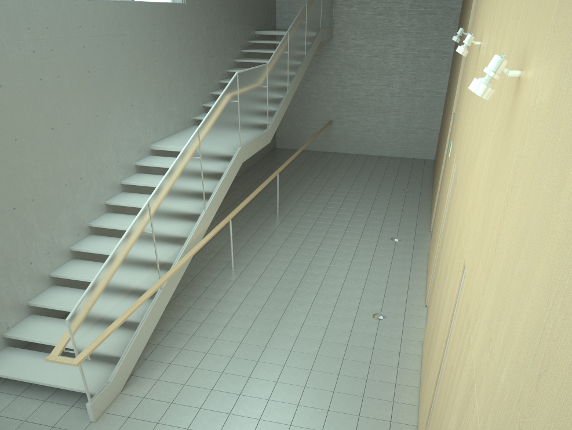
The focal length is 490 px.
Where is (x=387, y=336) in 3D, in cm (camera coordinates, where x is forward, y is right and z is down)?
(613, 131, 151)

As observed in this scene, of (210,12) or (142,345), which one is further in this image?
(210,12)

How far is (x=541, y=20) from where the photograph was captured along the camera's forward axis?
7.62 ft

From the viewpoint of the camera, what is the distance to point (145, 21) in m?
8.52

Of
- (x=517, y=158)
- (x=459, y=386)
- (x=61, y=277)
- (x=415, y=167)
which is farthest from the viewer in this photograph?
(x=415, y=167)

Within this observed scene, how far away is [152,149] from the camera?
8.73 m

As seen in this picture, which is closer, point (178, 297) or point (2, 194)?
point (2, 194)

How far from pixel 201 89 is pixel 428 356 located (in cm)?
753

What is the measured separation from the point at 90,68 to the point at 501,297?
6.60 meters

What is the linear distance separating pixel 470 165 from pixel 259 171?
9736 millimetres

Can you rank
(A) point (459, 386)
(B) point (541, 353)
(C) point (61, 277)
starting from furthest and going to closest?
1. (C) point (61, 277)
2. (A) point (459, 386)
3. (B) point (541, 353)

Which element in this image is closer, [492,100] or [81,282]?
[492,100]

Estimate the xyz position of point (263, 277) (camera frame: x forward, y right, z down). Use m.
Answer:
(7.74, -0.34, 0.94)

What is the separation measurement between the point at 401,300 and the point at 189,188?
3.28 metres

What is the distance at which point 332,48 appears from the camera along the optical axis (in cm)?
1500

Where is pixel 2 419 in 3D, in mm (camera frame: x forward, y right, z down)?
(4586, -2852, 1974)

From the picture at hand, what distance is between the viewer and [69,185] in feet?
22.0

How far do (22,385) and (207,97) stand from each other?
23.7 ft

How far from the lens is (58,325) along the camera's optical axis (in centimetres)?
569

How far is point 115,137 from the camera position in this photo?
305 inches

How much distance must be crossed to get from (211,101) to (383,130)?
5956 mm

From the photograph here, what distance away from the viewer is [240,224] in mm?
9904

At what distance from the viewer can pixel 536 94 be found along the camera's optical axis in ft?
6.88
